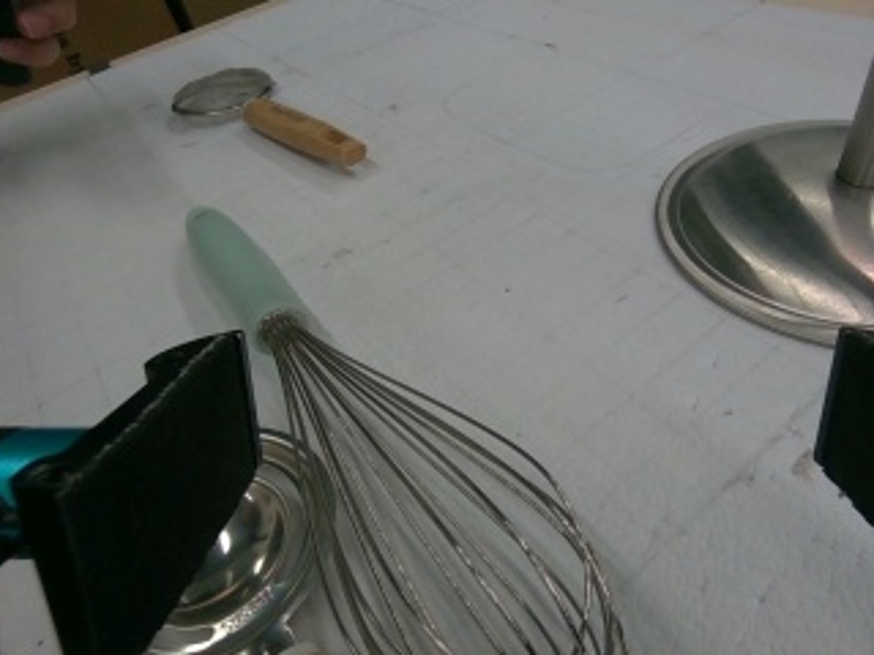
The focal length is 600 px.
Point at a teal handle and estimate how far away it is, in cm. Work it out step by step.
Position in the image: (236, 266)
Endpoints: (223, 296), (271, 261)
Span in the image = sqrt((271 - 223)^2 + (296 - 261)^2) = 59 px
Real span: about 2.4 cm
Distance = focal length * real span / span in the image = 600 * 2.4 / 59 = 24.4 cm
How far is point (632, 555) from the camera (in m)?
0.156
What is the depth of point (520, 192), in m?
0.285
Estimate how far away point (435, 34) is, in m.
0.457
